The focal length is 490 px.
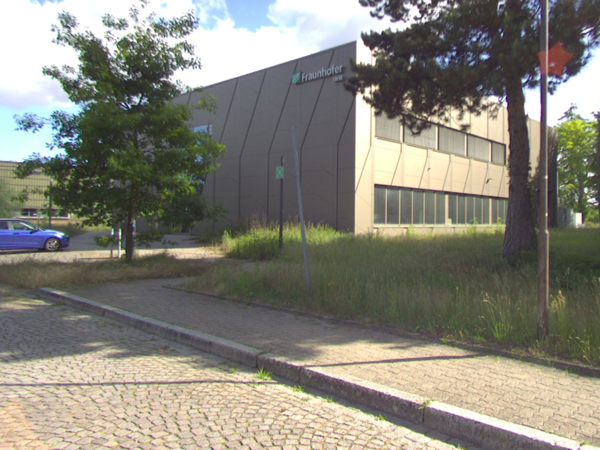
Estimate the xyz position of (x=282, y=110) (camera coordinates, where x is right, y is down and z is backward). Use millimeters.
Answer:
(-965, -6341, -27867)

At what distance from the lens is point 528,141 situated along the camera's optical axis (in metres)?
12.8

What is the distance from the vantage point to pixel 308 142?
26.2m

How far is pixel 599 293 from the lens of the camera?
7.93 m

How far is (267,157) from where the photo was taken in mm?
28668

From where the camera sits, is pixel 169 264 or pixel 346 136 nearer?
pixel 169 264

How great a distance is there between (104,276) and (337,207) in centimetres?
1489

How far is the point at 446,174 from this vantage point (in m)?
30.0

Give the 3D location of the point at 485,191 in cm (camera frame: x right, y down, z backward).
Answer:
(1324, -229, -3368)

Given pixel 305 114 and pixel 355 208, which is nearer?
pixel 355 208

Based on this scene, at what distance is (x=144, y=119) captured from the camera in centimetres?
1343

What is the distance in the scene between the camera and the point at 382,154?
2534cm

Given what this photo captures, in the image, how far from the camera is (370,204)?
24616 mm

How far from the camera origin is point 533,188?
15.0 m

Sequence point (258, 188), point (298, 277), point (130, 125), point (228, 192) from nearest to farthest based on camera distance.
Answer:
point (298, 277) → point (130, 125) → point (258, 188) → point (228, 192)

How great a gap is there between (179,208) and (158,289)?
4798 mm

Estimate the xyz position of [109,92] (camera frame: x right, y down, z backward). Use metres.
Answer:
(-4.74, -3.25, -12.68)

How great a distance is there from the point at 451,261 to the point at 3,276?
11527mm

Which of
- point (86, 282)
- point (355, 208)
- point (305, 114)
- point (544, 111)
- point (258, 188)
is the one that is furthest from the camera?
point (258, 188)

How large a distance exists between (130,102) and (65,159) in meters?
3.03

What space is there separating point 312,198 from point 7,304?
1795 centimetres

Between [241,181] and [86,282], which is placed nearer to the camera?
[86,282]

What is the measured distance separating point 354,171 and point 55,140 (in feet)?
46.0
